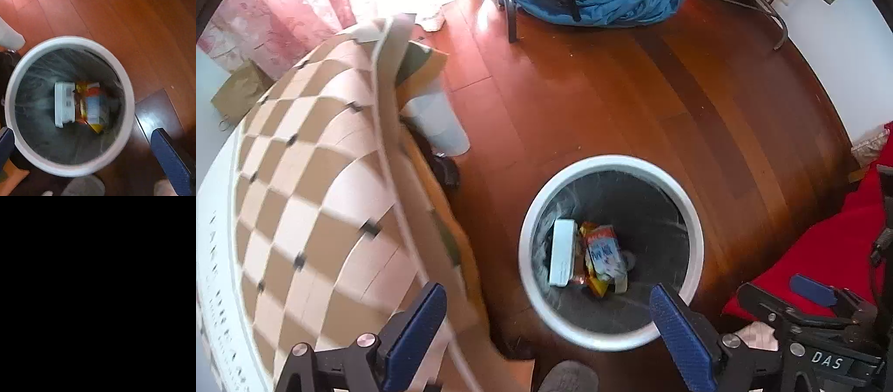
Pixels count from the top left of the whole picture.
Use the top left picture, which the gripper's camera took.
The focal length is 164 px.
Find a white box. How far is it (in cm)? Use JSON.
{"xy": [64, 105], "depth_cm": 42.7}
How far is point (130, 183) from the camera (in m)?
0.458
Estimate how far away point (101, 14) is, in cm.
54.6
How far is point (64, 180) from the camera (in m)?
0.505
